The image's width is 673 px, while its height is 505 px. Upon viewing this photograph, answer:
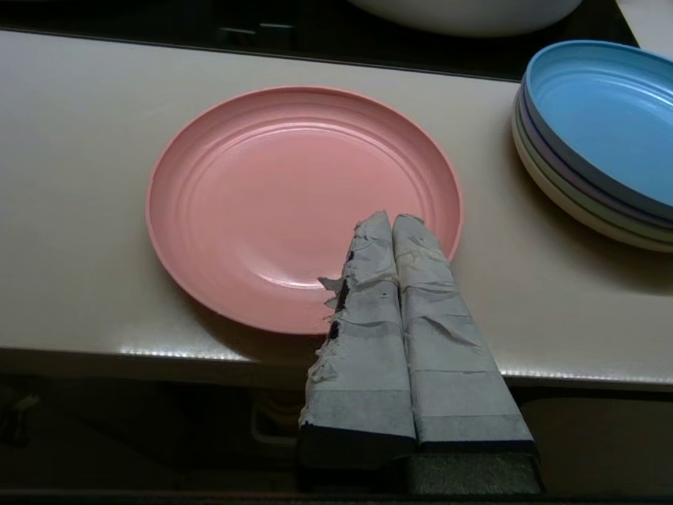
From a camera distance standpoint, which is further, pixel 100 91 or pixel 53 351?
pixel 100 91

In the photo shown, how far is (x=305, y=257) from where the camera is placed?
0.298 metres

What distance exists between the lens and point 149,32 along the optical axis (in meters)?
0.408

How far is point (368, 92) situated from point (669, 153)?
0.833 feet

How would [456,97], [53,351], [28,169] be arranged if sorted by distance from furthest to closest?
[456,97] → [28,169] → [53,351]

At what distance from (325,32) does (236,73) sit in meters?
0.102

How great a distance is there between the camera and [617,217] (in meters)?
0.287

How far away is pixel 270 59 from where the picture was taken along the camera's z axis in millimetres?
404

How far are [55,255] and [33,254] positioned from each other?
13mm

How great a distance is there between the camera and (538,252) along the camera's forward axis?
0.319 meters

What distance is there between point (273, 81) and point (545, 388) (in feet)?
1.039

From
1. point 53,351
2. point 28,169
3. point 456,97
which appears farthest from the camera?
point 456,97

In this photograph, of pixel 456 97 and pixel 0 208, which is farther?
pixel 456 97

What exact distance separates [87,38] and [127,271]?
0.241 metres

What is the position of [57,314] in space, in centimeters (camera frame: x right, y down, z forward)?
(-16.1, 3.6, 26.5)

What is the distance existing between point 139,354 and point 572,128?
0.353 m

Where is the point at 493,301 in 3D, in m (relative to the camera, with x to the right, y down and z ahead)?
(0.103, 0.033, 0.294)

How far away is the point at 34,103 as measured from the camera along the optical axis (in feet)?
1.154

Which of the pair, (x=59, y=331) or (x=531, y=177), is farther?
(x=531, y=177)

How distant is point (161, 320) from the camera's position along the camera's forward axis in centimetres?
26.8

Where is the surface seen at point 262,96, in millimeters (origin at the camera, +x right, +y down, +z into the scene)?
(-55, -115, 340)

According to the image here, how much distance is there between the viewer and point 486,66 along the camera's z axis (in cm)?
42.9

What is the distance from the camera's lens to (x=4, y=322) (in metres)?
0.260
